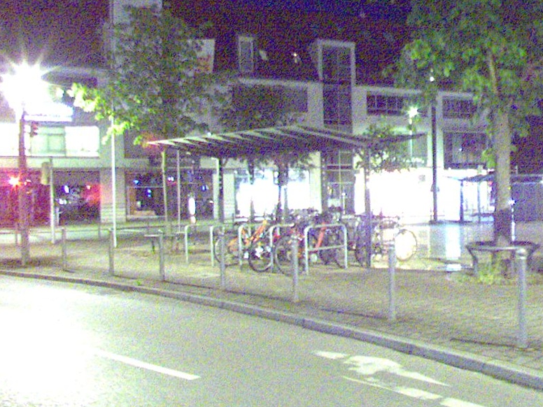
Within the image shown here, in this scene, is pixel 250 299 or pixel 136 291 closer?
pixel 250 299

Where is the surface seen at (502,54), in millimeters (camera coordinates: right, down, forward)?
(3592, -2272, 10463)

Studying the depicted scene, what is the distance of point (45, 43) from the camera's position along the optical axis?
52.0 meters

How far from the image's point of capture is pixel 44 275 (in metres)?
15.7

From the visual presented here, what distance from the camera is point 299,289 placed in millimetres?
10760

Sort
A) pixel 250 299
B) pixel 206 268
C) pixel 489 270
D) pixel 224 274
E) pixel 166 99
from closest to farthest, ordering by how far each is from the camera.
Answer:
pixel 250 299, pixel 489 270, pixel 224 274, pixel 206 268, pixel 166 99

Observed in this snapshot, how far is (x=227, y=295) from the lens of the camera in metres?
10.7

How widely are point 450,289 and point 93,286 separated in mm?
7044

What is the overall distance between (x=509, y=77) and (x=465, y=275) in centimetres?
316

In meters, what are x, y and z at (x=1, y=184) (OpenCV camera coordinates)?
(-16.52, -1.18, 46.57)

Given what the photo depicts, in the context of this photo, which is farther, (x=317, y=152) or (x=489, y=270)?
(x=317, y=152)

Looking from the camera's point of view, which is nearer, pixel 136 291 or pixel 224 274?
pixel 136 291

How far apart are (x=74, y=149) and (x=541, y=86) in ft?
134

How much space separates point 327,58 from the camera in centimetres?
5922

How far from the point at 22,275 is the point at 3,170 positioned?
3256cm

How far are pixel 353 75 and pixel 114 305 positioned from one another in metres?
46.9

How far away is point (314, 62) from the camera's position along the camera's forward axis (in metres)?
55.1

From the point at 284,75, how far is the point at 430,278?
1747 inches

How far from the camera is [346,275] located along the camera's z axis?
39.8 ft

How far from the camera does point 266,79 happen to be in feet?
174

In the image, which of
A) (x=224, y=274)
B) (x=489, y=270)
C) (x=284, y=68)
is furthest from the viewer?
(x=284, y=68)

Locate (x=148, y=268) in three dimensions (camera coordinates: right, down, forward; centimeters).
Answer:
(-259, 137, 1577)

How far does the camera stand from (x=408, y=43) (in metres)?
10.1
